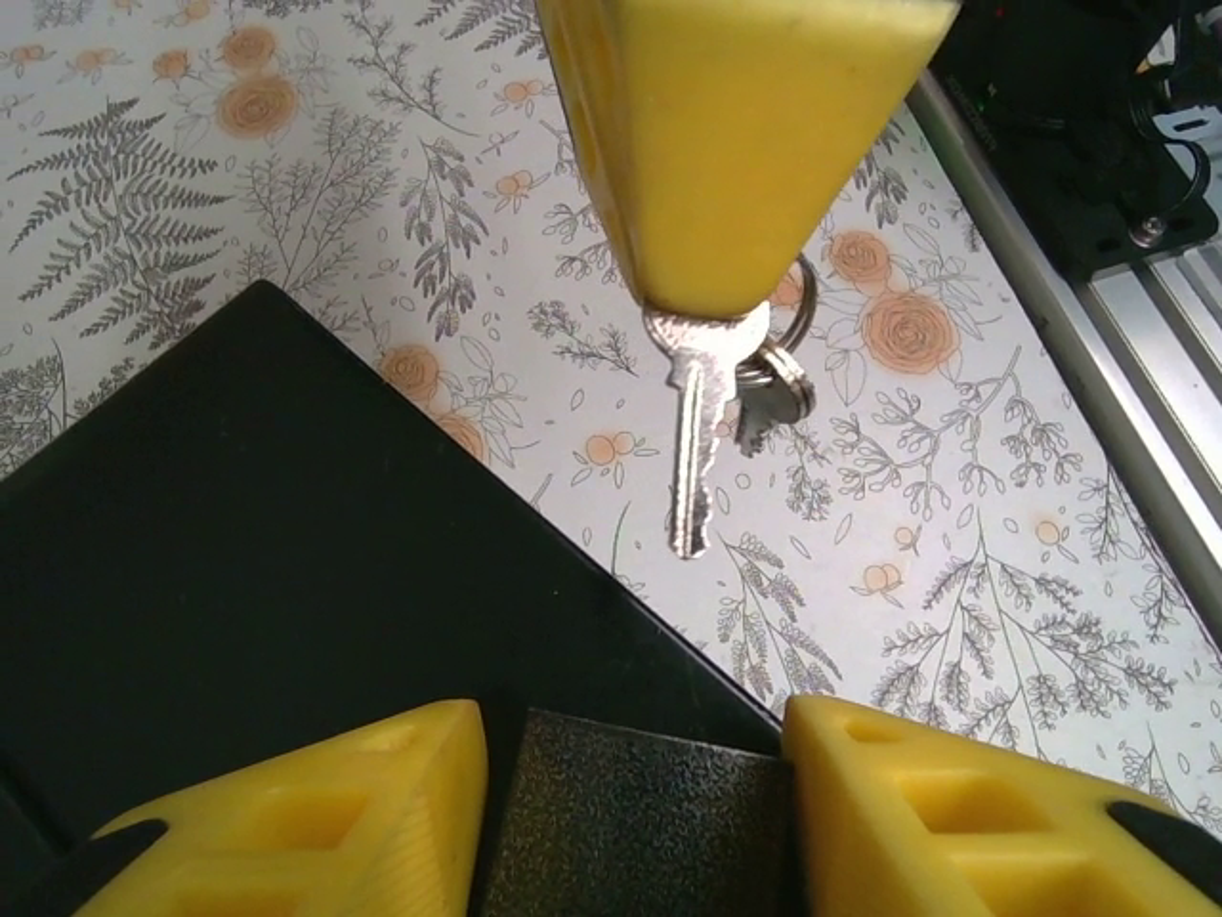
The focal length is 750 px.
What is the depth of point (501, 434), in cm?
30.1
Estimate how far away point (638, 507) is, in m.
0.289
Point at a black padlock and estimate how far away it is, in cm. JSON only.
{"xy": [629, 820], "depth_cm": 8.2}
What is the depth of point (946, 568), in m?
0.278
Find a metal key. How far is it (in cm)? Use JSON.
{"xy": [690, 455], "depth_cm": 9.0}
